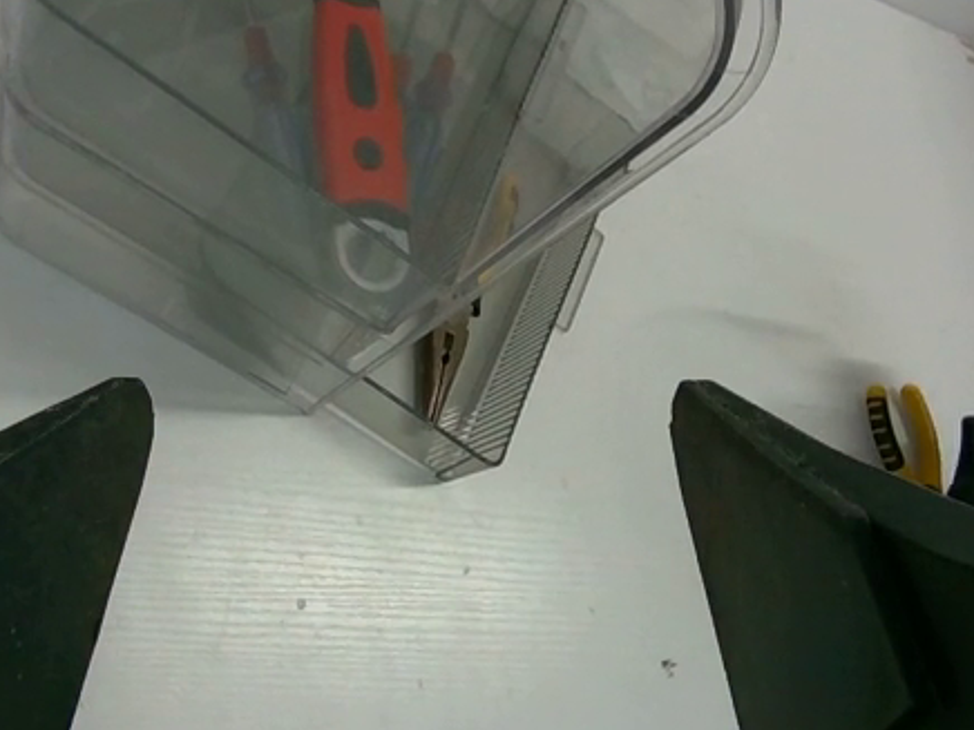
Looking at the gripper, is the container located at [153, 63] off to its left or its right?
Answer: Left, as far as I can tell.
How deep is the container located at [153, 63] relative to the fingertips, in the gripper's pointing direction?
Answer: That'd be 16.1 cm.
